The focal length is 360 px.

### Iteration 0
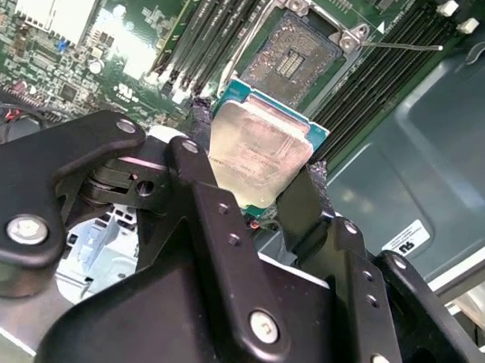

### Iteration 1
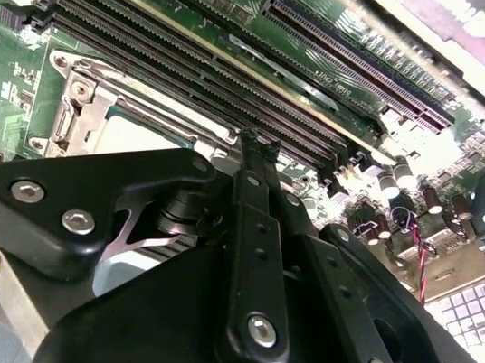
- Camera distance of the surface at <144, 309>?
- 6.3 cm.
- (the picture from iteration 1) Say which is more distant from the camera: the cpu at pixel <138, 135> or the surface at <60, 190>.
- The cpu at pixel <138, 135>.
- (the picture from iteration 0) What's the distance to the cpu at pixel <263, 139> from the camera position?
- 14.2 cm.
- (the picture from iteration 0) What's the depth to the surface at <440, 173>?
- 22.3 cm.
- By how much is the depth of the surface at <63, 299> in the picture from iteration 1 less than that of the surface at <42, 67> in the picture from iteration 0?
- 19.6 cm.
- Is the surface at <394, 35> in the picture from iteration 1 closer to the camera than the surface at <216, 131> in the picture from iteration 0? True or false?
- True.
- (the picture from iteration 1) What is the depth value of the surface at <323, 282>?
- 8.3 cm.
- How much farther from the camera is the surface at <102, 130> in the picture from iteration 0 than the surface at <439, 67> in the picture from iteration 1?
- 2.3 cm.
